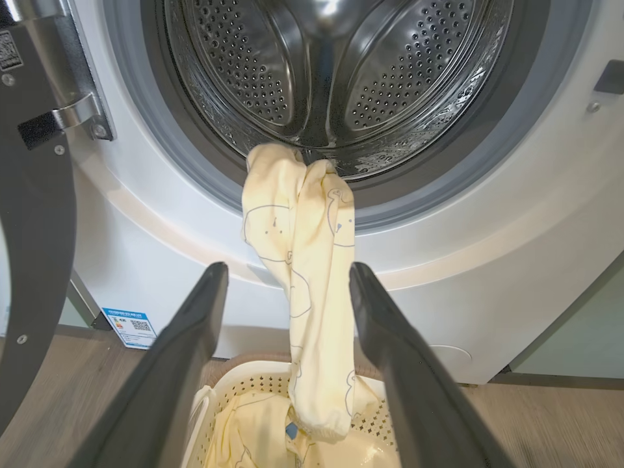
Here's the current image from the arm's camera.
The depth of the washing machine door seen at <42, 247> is 9.0 inches.
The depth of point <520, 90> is 9.0 inches.
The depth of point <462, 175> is 11.0 inches.
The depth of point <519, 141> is 10.3 inches.
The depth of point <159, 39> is 9.5 inches.
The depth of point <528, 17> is 8.3 inches.
